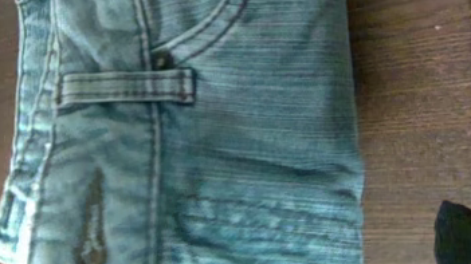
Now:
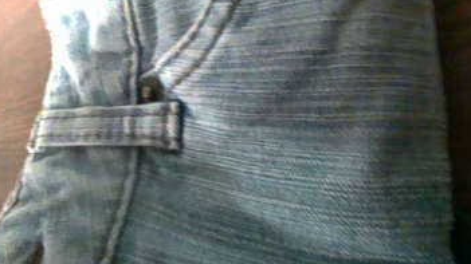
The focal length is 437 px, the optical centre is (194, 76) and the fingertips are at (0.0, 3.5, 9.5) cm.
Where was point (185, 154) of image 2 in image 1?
[198, 105]
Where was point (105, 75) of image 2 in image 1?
[121, 48]
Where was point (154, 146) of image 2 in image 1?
[173, 100]
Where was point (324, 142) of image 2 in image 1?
[300, 94]
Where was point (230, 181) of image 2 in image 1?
[236, 120]
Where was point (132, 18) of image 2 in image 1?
[141, 6]
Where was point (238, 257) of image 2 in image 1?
[247, 164]
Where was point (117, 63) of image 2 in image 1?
[129, 39]
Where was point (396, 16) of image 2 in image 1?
[339, 25]
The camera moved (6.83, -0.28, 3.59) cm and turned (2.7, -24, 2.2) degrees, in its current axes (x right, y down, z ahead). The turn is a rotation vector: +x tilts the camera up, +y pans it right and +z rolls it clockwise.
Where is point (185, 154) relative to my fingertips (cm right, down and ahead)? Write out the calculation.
Match in image 1: (198, 105)
Lens distortion: small
Corrected for the turn = (198, 105) rotated by (-2.7, 24, -2.2) degrees = (396, 126)
Disparity in x = 396 - 185 = 211 px
Pixels from centre = 396 - 194 = 202 px
Depth = (focal length * move right - pixels from centre * move ahead) / disparity = (437 * 6.83 - 202 * 3.59) / 211 = (2984.71 - 725.18) / 211 = 2259.53 / 211 = 10.7 cm
Right of the camera = (x - centre x) * depth / focal length = (185 - 194) * 10.7 / 437 = -0.2 cm
Down from the camera = (y - centre y) * depth / focal length = (154 - 76) * 10.7 / 437 = 1.9 cm
From the fingertips = (right, down, depth) - fingertips = (-0.2, 1.9, 10.7) - (0.0, 3.5, 9.5) = (-0.2, -1.6, 1.2) cm
Between the fingers? no
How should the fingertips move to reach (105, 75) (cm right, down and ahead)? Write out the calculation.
Match in image 1: (121, 48)
Lens distortion: small
Corrected for the turn = (121, 48) rotated by (-2.7, 24, -2.2) degrees = (306, 68)
Disparity in x = 306 - 105 = 201 px
Pixels from centre = 306 - 194 = 112 px
Depth = (focal length * move right - pixels from centre * move ahead) / disparity = (437 * 6.83 - 112 * 3.59) / 201 = (2984.71 - 402.08) / 201 = 2582.63 / 201 = 12.8 cm
Right of the camera = (x - centre x) * depth / focal length = (105 - 194) * 12.8 / 437 = -2.6 cm
Down from the camera = (y - centre y) * depth / focal length = (75 - 76) * 12.8 / 437 = 0.0 cm
From the fingertips = (right, down, depth) - fingertips = (-2.6, 0.0, 12.8) - (0.0, 3.5, 9.5) = (-2.6, -3.5, 3.3) cm
Between the fingers? no
